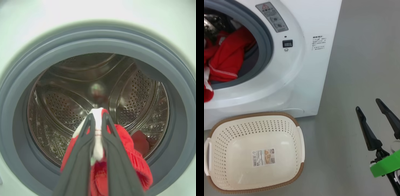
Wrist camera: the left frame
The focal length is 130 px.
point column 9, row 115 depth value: 18.8 cm
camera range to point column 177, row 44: 15.2 cm
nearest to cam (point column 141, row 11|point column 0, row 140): point column 141, row 11
